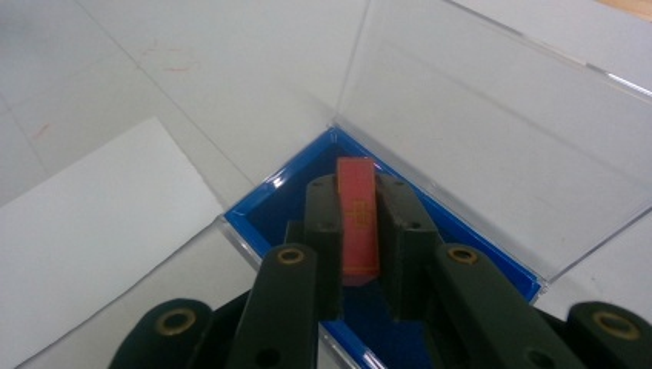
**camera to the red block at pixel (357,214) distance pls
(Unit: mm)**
94 mm from the camera.

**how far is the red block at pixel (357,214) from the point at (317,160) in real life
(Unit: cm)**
It's about 9.8 cm.

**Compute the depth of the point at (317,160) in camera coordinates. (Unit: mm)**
189 mm or so.

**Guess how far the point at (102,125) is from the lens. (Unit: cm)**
Its depth is about 23.4 cm.

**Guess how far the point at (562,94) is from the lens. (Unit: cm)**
Looks like 22.1 cm.

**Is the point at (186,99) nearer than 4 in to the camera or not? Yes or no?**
No

